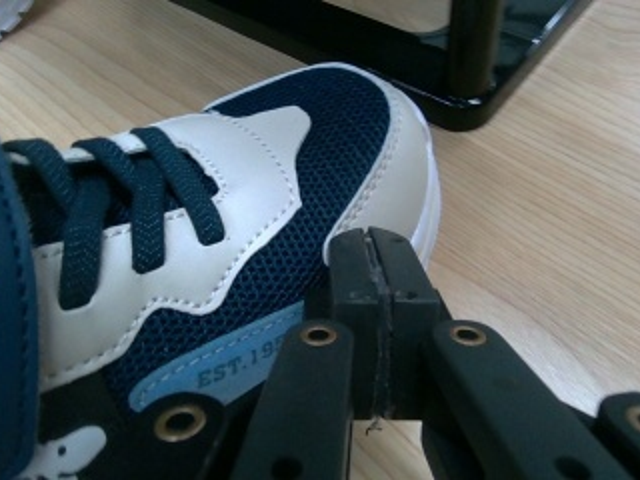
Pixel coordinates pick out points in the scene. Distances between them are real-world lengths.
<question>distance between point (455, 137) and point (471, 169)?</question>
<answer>about 0.017 metres</answer>
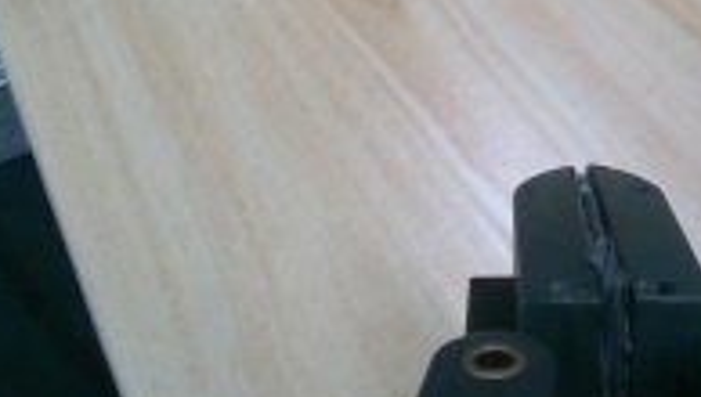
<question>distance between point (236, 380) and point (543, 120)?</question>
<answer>about 0.089 metres</answer>
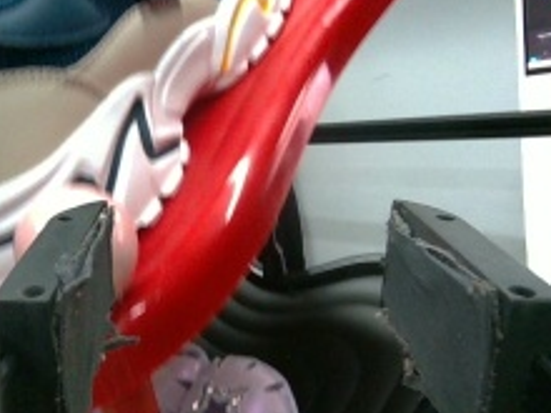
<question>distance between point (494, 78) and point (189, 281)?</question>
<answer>about 1.537 metres</answer>
